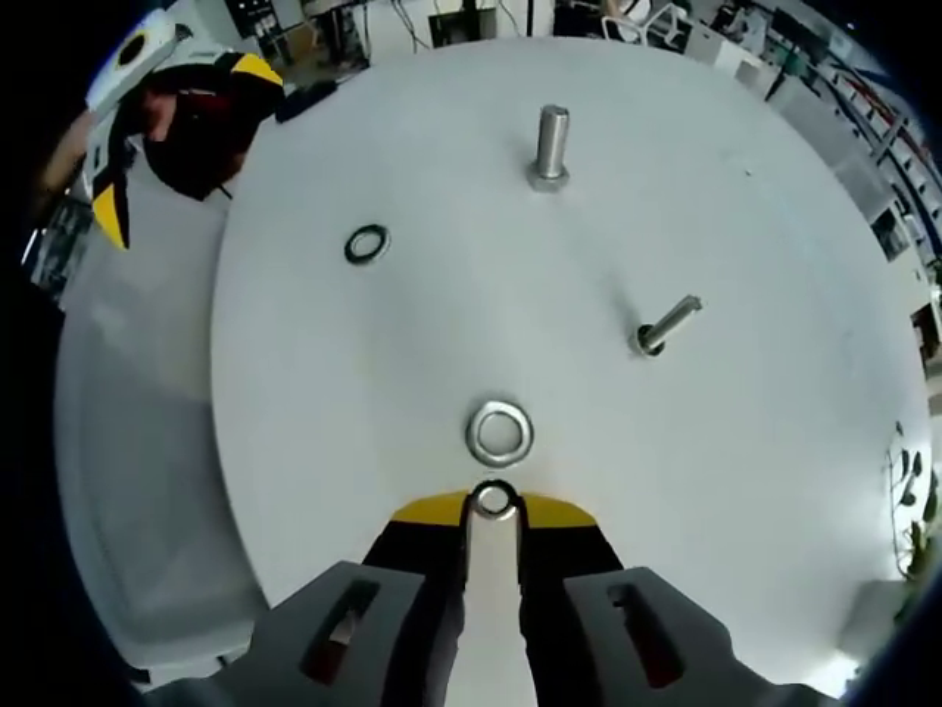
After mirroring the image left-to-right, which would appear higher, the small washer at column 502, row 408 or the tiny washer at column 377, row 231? the tiny washer
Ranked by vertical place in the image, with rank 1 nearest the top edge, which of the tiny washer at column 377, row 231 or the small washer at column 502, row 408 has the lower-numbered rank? the tiny washer
